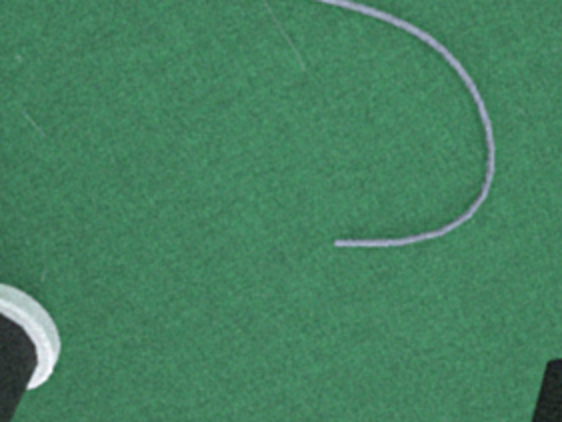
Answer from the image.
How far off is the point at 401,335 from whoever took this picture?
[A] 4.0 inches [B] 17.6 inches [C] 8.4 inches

[B] 17.6 inches

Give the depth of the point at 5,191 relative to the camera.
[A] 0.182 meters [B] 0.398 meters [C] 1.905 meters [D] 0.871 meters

[B] 0.398 meters

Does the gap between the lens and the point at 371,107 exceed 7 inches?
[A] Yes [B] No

[A] Yes

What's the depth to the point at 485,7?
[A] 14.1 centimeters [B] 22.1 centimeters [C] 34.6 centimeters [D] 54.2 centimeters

[C] 34.6 centimeters

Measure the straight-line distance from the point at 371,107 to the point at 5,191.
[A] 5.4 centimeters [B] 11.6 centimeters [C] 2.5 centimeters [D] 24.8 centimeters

[D] 24.8 centimeters

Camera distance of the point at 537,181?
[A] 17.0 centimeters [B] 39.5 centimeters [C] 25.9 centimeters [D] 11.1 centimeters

[B] 39.5 centimeters

